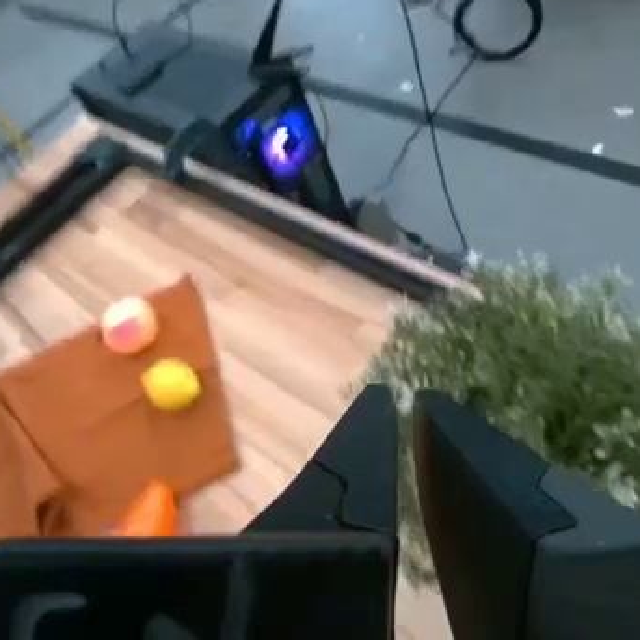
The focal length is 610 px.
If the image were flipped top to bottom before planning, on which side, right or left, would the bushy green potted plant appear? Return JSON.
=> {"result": "right"}
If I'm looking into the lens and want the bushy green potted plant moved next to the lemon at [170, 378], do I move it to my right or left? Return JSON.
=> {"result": "right"}
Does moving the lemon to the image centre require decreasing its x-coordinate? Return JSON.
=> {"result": "no"}
